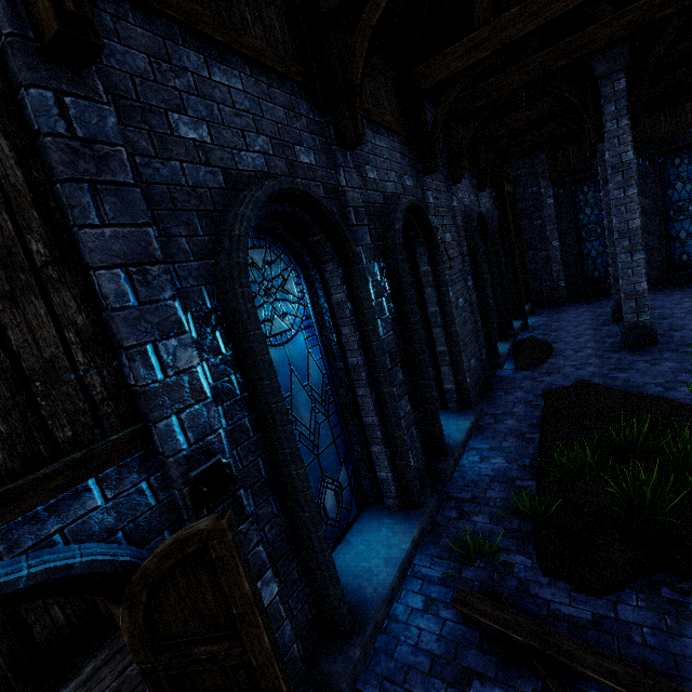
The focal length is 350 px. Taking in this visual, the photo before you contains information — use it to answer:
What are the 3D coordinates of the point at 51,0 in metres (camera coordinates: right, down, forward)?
(-1.48, -1.73, 1.73)

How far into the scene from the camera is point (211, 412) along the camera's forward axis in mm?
2469

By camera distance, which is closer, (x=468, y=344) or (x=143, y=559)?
(x=143, y=559)

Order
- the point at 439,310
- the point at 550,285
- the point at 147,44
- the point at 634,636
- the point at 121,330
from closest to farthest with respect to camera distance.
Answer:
1. the point at 121,330
2. the point at 147,44
3. the point at 634,636
4. the point at 439,310
5. the point at 550,285

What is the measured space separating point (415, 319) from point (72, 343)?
13.5ft

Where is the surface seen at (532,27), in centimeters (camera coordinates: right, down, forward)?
(281, -480, 521)

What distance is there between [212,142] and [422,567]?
5182 mm

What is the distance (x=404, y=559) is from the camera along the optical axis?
3.88 m

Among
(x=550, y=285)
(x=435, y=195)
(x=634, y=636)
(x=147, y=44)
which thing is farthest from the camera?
(x=550, y=285)

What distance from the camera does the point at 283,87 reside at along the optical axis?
3.63 metres

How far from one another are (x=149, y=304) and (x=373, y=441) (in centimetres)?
312

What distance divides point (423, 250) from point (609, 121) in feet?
21.8

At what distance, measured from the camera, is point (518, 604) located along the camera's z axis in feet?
12.0

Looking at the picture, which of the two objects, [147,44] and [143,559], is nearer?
[143,559]

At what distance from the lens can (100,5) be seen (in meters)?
2.21

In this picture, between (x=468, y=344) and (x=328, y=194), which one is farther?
(x=468, y=344)

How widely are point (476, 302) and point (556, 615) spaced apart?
269 inches

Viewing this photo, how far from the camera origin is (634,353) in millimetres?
9133

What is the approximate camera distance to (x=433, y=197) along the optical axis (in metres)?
7.24

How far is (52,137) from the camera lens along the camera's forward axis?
1.87 m

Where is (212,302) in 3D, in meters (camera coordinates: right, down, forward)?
(-1.02, -0.34, 2.65)

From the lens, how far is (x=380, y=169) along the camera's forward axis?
5.31m

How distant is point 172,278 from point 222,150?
1.26 metres
